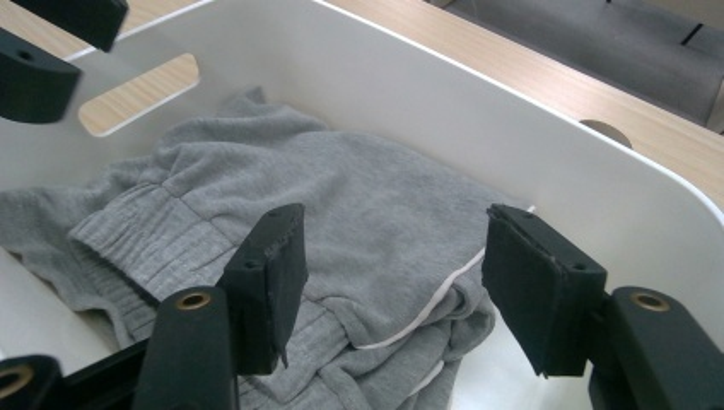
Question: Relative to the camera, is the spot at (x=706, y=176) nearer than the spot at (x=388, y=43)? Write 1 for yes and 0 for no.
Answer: 0

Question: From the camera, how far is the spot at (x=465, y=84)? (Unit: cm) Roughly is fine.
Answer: approximately 19 cm

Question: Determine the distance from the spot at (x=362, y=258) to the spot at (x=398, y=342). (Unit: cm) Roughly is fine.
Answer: approximately 4 cm

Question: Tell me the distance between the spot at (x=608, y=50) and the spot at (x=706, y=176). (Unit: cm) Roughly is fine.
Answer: approximately 178 cm

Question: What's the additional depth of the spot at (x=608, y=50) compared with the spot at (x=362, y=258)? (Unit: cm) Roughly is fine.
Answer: approximately 150 cm

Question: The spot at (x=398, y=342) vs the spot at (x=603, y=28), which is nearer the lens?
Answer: the spot at (x=398, y=342)

